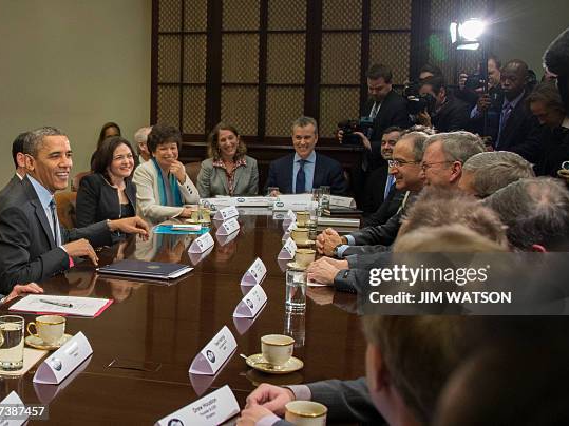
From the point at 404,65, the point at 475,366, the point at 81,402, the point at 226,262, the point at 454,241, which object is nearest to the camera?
the point at 475,366

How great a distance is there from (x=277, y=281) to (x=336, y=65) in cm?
450

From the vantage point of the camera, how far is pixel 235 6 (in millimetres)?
6851

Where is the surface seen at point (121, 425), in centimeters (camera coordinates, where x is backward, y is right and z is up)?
(-133, -31, -40)

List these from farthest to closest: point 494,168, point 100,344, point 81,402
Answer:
point 494,168 → point 100,344 → point 81,402

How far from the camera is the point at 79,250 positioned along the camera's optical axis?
2749mm

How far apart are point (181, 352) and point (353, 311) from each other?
2.14 feet

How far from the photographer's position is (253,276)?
8.24 feet

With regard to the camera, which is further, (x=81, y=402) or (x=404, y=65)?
(x=404, y=65)

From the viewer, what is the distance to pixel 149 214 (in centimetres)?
442

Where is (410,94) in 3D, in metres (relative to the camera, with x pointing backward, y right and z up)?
(-5.13, 0.93, 0.88)

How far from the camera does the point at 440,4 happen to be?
6374 millimetres

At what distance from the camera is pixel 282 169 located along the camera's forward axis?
5.49 meters

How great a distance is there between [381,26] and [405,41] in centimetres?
27

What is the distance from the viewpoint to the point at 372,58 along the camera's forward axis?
6.60m

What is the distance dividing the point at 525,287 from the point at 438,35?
238 inches

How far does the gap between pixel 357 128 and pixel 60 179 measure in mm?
3121

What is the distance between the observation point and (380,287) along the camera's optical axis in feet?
2.64

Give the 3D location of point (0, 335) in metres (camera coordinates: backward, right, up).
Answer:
(-1.57, -0.63, -0.27)

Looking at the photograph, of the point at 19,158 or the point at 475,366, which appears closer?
the point at 475,366

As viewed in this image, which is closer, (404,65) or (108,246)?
(108,246)

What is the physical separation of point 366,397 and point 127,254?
1.78m

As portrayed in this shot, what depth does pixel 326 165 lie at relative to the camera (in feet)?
17.8
